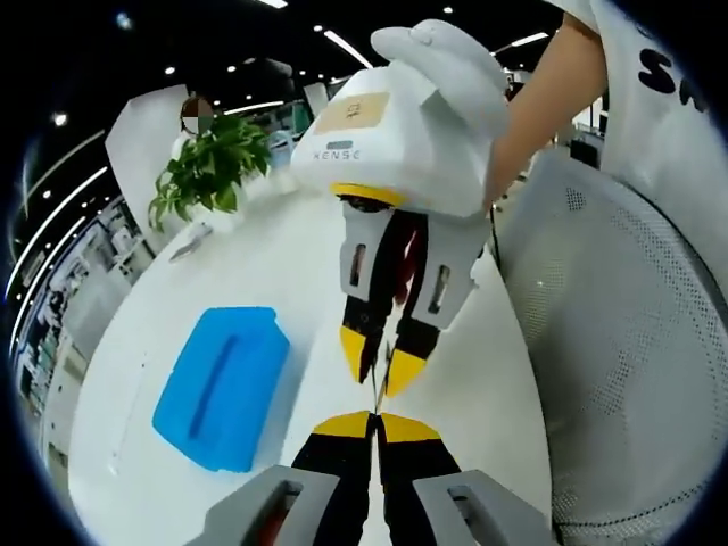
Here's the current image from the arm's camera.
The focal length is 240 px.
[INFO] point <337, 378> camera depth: 8.5 in
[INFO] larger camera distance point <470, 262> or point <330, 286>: Point <330, 286>
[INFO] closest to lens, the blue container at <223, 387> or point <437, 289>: Point <437, 289>
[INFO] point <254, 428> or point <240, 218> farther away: Point <240, 218>
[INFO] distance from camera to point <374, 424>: 3.8 in
